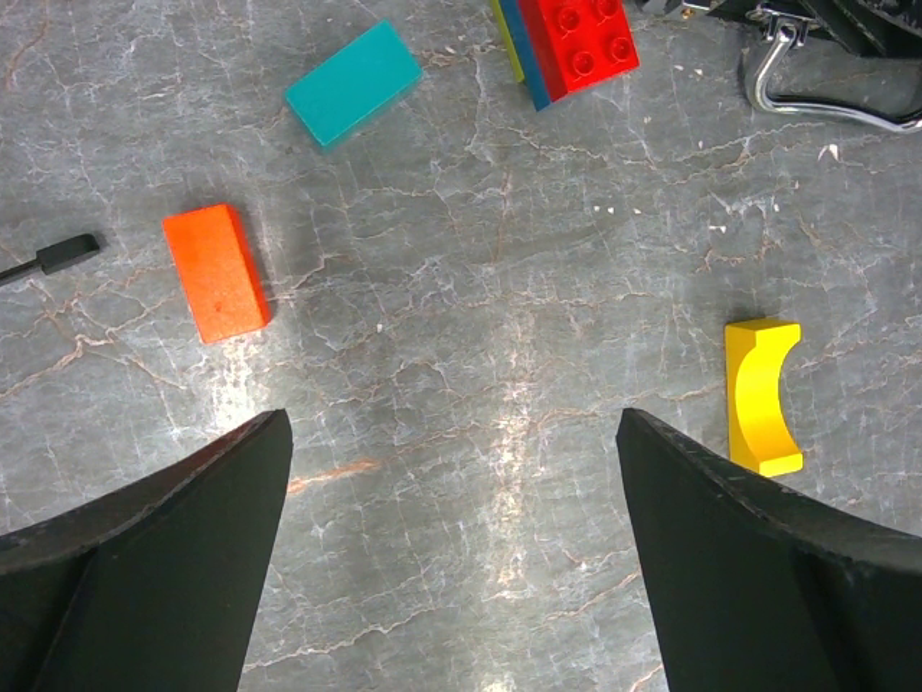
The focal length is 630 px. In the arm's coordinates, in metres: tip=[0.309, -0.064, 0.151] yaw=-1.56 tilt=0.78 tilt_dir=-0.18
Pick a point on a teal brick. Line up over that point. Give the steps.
Teal brick: pixel (360, 80)
Spot straight below the gripper: (399, 354)
Offset right in the image ≈ -0.017 m
Offset up in the image ≈ 0.111 m
Image right, in the arm's axes = (cos(yaw), sin(yaw)) = (cos(-1.56), sin(-1.56)) = (0.011, -1.000)
Image up, in the arm's axes = (-sin(yaw), cos(yaw)) = (1.000, 0.011)
Move = offset right × image right + offset up × image up = -0.017 × (0.011, -1.000) + 0.111 × (1.000, 0.011) = (0.111, 0.018) m
New position = tip + move = (0.309, -0.064) + (0.111, 0.018) = (0.420, -0.046) m
Length of the move = √(0.111² + 0.018²) = 0.112 m
Already lined up (within 0.02 m)? 0.112 ≥ 0.02, so no
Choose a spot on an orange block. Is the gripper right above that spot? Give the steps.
Orange block: pixel (212, 255)
Spot straight below the gripper: (399, 354)
Offset right in the image ≈ -0.075 m
Offset up in the image ≈ 0.044 m
Image right, in the arm's axes = (cos(yaw), sin(yaw)) = (cos(-1.56), sin(-1.56)) = (0.011, -1.000)
Image up, in the arm's axes = (-sin(yaw), cos(yaw)) = (1.000, 0.011)
Move = offset right × image right + offset up × image up = -0.075 × (0.011, -1.000) + 0.044 × (1.000, 0.011) = (0.043, 0.075) m
New position = tip + move = (0.309, -0.064) + (0.043, 0.075) = (0.352, 0.011) m
Length of the move = √(0.043² + 0.075²) = 0.086 m
Lined up (within 0.02 m)? 0.086 ≥ 0.02, so no
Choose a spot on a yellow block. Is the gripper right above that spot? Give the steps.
Yellow block: pixel (759, 339)
Spot straight below the gripper: (399, 354)
Offset right in the image ≈ 0.170 m
Offset up in the image ≈ 0.005 m
Image right, in the arm's axes = (cos(yaw), sin(yaw)) = (cos(-1.56), sin(-1.56)) = (0.011, -1.000)
Image up, in the arm's axes = (-sin(yaw), cos(yaw)) = (1.000, 0.011)
Move = offset right × image right + offset up × image up = 0.170 × (0.011, -1.000) + 0.005 × (1.000, 0.011) = (0.007, -0.170) m
New position = tip + move = (0.309, -0.064) + (0.007, -0.170) = (0.316, -0.234) m
Length of the move = √(0.007² + (-0.170)²) = 0.170 m
Lined up (within 0.02 m)? 0.170 ≥ 0.02, so no
